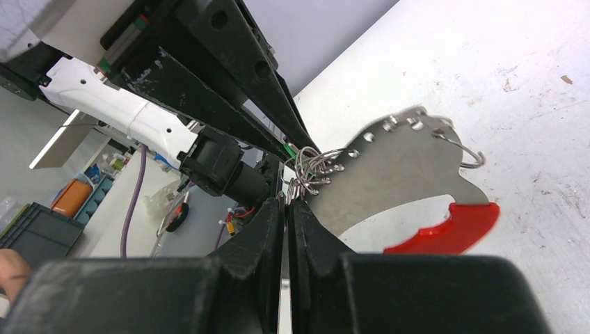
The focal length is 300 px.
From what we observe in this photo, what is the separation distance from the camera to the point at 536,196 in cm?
20.4

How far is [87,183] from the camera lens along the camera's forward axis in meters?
2.401

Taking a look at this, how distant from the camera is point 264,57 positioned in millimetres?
146

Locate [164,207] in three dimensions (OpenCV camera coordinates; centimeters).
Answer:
(-108.9, 34.4, 255.9)

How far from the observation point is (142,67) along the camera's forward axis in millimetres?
120

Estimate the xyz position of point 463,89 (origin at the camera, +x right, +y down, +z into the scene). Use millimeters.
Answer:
(176, -80, 309)

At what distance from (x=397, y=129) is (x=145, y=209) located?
8.929 ft

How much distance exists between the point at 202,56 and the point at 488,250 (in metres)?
0.220

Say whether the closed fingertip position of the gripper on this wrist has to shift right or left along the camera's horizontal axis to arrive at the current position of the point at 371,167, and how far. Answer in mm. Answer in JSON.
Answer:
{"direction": "right", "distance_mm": 41}

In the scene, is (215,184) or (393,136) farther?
(215,184)

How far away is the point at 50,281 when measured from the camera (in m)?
0.031

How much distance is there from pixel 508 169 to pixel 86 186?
280.2 cm

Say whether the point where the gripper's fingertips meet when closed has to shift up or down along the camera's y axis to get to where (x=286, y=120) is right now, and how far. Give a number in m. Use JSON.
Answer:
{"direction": "up", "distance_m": 0.043}

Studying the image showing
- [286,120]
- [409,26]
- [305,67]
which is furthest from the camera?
[305,67]

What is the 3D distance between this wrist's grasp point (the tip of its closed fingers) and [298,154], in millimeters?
32

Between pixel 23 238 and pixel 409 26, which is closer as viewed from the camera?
pixel 409 26

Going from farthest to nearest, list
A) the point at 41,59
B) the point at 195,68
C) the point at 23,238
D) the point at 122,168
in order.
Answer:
the point at 122,168, the point at 23,238, the point at 41,59, the point at 195,68

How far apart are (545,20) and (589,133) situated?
0.143 metres

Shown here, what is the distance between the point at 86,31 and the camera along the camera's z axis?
116mm

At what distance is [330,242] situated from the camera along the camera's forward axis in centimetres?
8.7

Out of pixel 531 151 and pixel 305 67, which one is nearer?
pixel 531 151

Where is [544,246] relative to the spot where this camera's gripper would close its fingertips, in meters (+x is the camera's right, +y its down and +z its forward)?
(0.159, 0.031, 0.036)

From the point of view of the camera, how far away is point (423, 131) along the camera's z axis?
0.448 ft

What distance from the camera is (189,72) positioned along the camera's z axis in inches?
5.15

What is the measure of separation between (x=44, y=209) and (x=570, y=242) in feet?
8.437

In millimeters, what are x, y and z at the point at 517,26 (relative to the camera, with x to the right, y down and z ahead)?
(226, -142, 301)

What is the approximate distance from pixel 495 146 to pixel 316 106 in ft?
1.170
